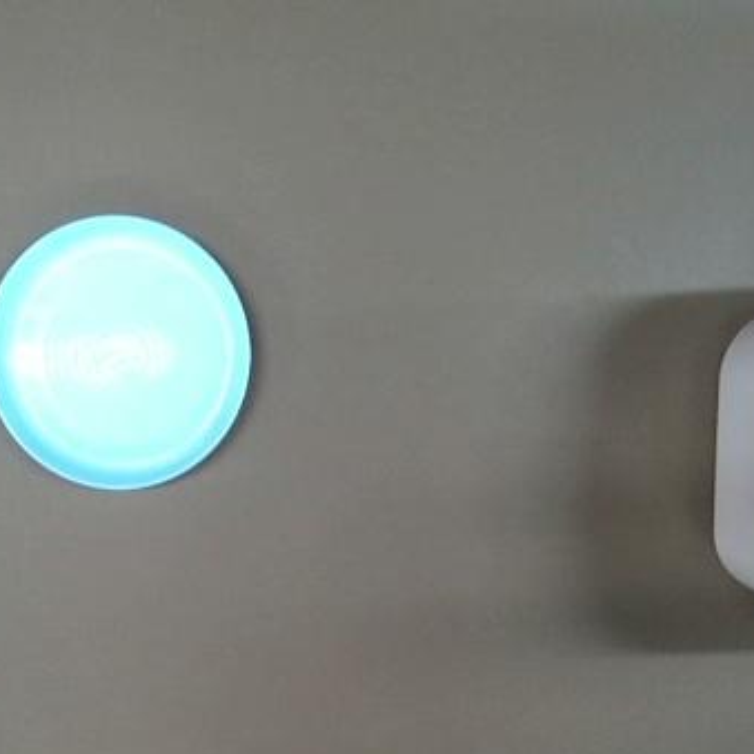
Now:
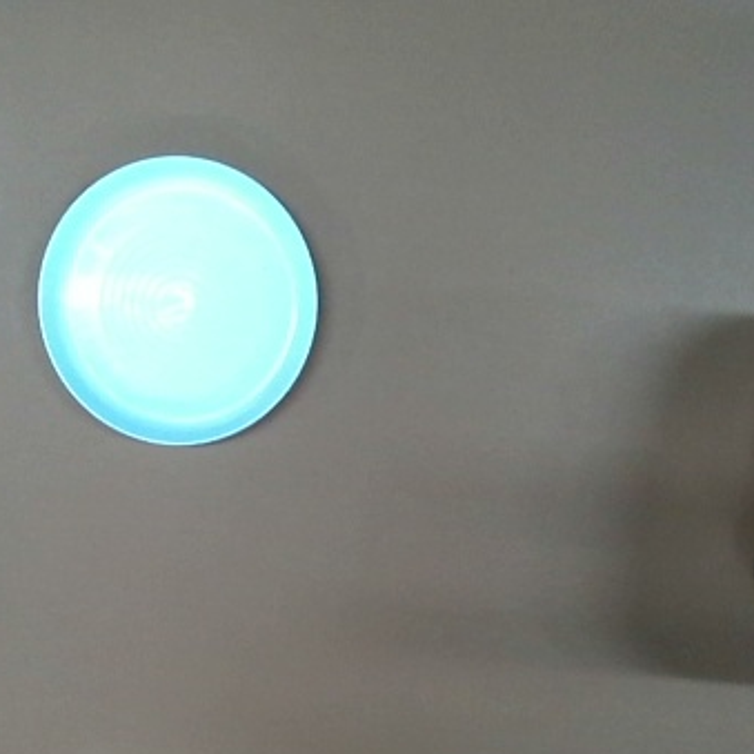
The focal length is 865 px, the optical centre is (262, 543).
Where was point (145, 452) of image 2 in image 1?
[106, 499]
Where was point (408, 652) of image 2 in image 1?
[386, 661]
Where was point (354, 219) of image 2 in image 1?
[275, 253]
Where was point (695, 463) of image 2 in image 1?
[637, 442]
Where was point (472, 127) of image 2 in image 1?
[375, 153]
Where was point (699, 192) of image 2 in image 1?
[599, 184]
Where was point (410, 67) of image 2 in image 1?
[308, 106]
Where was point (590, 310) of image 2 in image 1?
[513, 309]
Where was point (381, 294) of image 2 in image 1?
[311, 320]
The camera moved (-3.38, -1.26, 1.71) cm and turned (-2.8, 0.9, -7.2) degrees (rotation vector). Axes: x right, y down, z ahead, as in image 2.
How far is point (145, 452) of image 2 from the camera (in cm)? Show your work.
Match in image 1: (106, 499)
Lens distortion: small
Corrected for the turn = (106, 499) rotated by (2.8, -0.9, 7.2) degrees = (101, 436)
Disparity in x = 101 − 145 = -44 px
Pixels from centre = 101 − 262 = -161 px
Depth = (focal length × move right − pixels from centre × move ahead) / disparity = (865 × (-3.38) − (-161) × 1.71) / (-44) = (-2923.7 − (-275.31)) / (-44) = -2648.39 / (-44) = 60.2 cm
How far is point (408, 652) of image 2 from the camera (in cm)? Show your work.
Match in image 1: (386, 661)
Lens distortion: small
Corrected for the turn = (386, 661) rotated by (2.8, -0.9, 7.2) degrees = (359, 632)
Disparity in x = 359 − 408 = -49 px
Pixels from centre = 359 − 262 = 97 px
Depth = (focal length × move right − pixels from centre × move ahead) / disparity = (865 × (-3.38) − 97 × 1.71) / (-49) = (-2923.7 − 165.87) / (-49) = -3089.57 / (-49) = 63.1 cm
